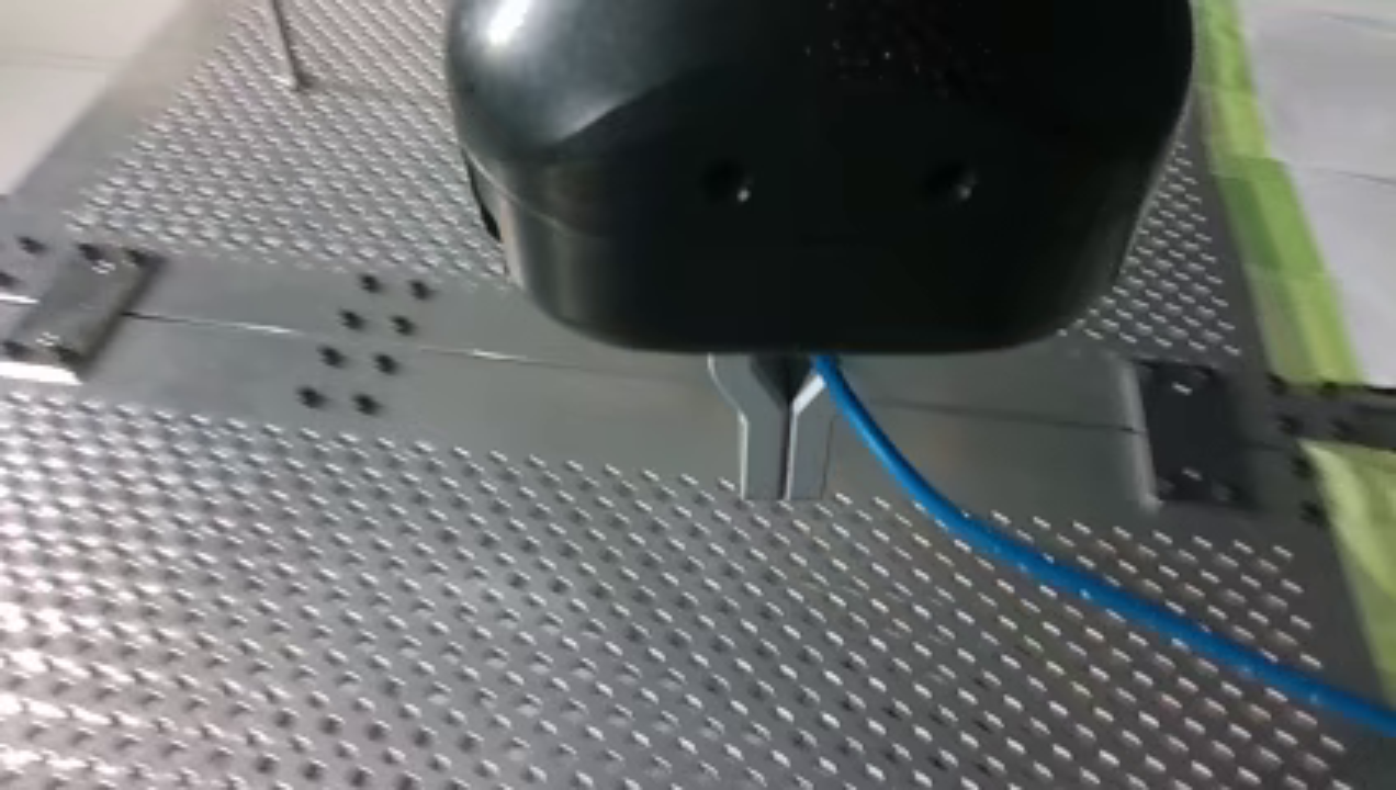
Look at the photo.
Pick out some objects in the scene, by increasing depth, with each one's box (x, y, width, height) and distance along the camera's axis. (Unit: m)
- metal plate: [0, 392, 1373, 395]; 0.463 m
- black metal bracket: [1133, 362, 121, 145]; 0.535 m
- metal plate: [79, 319, 659, 162]; 0.546 m
- black metal bracket: [1271, 379, 125, 72]; 0.561 m
- metal plate: [843, 339, 290, 89]; 0.565 m
- metal plate: [0, 244, 155, 141]; 0.580 m
- metal plate: [0, 214, 708, 168]; 0.584 m
- green tape: [1195, 0, 168, 382]; 0.610 m
- metal plate: [23, 0, 1231, 365]; 0.666 m

